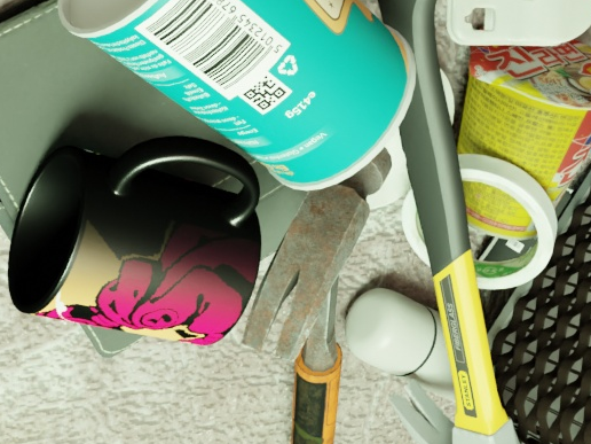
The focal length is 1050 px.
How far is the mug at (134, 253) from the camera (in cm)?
52.2
